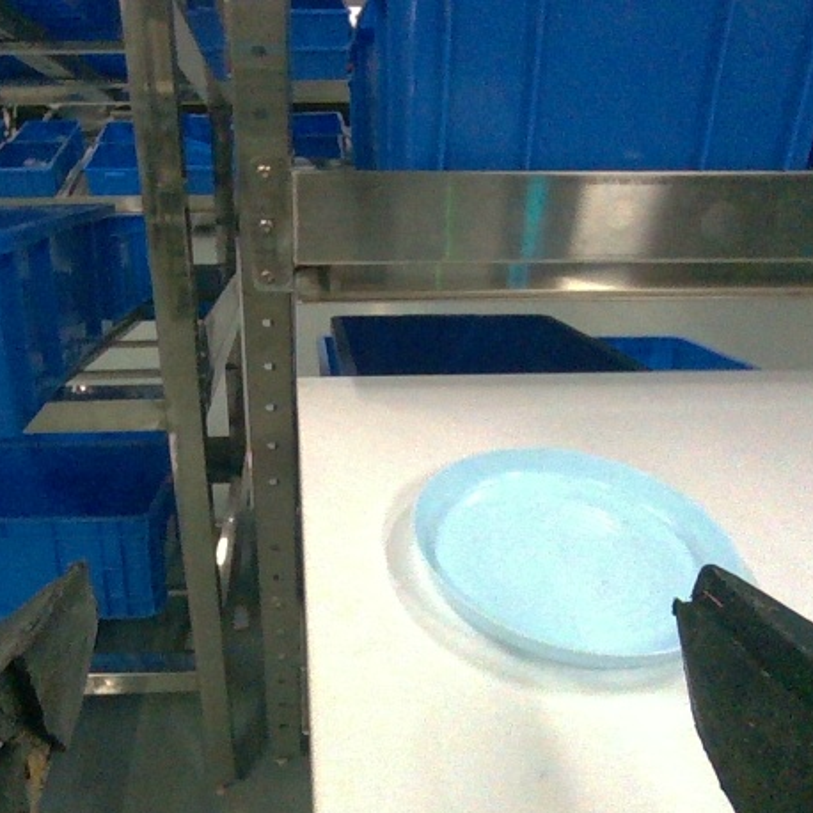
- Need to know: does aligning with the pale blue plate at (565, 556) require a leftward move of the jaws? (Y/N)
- N
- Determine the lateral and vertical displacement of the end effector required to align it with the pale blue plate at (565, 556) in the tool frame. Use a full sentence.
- Aligning the claw with the pale blue plate at (565, 556) in the tool frame takes 13.8 cm to the right and 20.5 cm down.
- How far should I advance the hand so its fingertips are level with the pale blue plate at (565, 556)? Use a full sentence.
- The axial distance from the jaws to the pale blue plate at (565, 556) is 25.4 cm.
